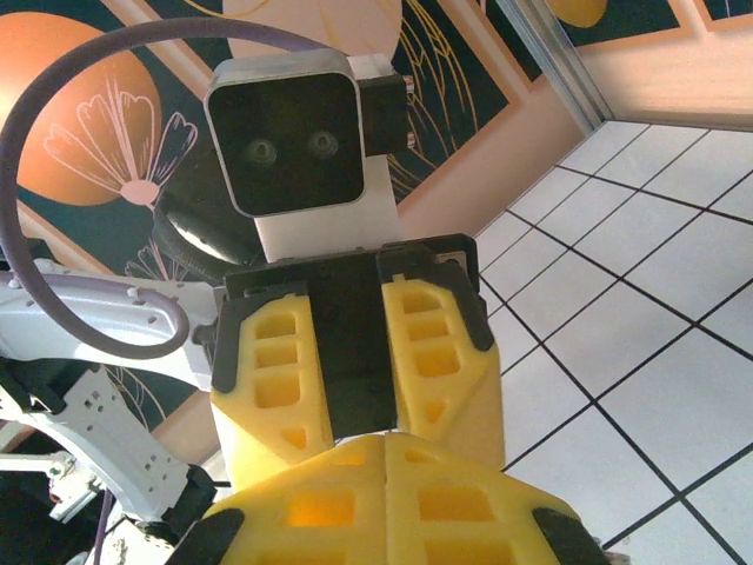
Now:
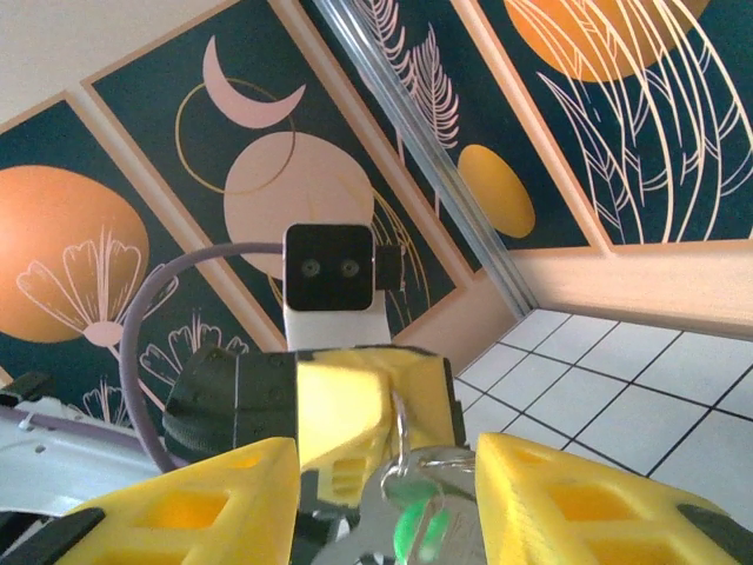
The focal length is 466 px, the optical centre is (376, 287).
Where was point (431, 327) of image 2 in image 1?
[479, 155]
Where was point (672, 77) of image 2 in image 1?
out of view
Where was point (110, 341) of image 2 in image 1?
[147, 199]
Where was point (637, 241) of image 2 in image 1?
[745, 11]
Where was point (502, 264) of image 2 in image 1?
[568, 66]
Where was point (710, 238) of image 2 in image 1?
out of view
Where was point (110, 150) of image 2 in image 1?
out of view
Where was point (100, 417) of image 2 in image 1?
[155, 271]
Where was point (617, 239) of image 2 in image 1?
[718, 11]
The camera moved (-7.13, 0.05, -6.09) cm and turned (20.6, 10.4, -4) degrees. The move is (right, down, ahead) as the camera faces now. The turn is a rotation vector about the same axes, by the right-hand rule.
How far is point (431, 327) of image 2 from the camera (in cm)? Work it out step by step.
Match in image 1: (479, 155)
Lens distortion: small
With the camera's turn undone = (479, 155) rotated by (-20.6, -10.4, 4) degrees = (393, 332)
Parallax in x = 393 - 431 = -38 px
Pixels from centre = 393 - 376 = 17 px
Depth = (focal length * move right - pixels from centre * move ahead) / parallax = (466 * (-7.13) - 17 * (-6.09)) / (-38) = (-3322.58 - (-103.53)) / (-38) = -3219.05 / (-38) = 84.7 cm
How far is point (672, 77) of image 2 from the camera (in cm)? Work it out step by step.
Match in image 1: out of view, so can't triangulate
Estimated depth ~ 41.4 cm
